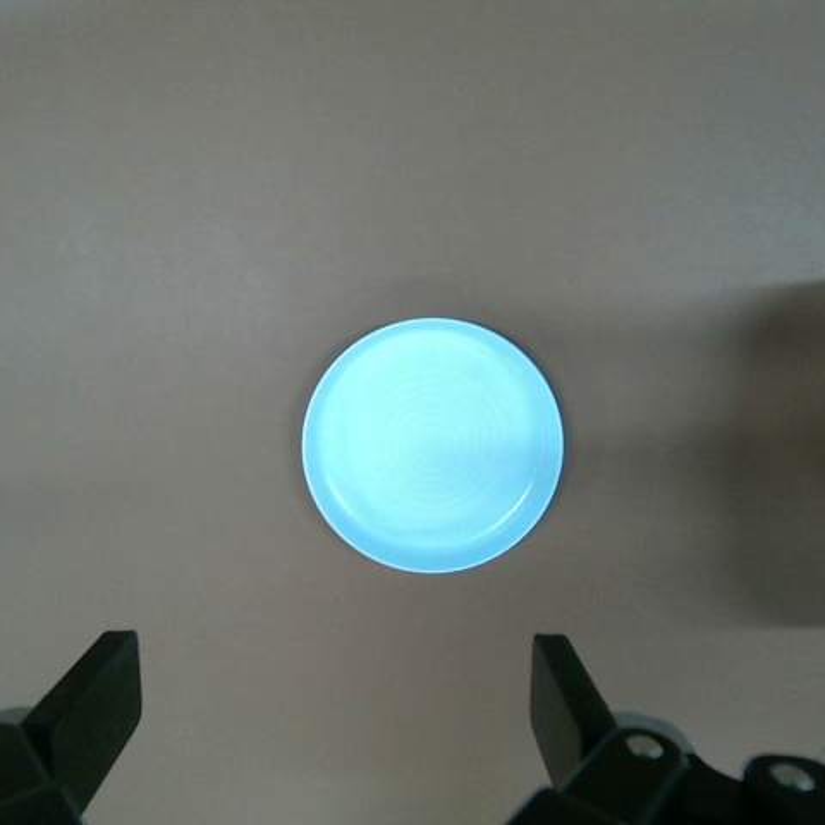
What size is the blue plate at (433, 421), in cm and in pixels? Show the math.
Real size ≈ 18.6 cm
Edges: (303, 446), (562, 446)
Size in pixels = 562 − 303 = 259 px
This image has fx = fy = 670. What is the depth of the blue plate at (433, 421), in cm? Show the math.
Depth = focal length × real size / size in pixels = 670 × 18.6 / 259 = 48.1 cm
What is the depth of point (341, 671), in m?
0.530
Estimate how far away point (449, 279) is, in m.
0.475
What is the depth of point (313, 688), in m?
0.533
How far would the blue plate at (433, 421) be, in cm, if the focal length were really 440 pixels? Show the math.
Depth = focal length × real size / size in pixels = 440 × 18.6 / 259 = 31.6 cm
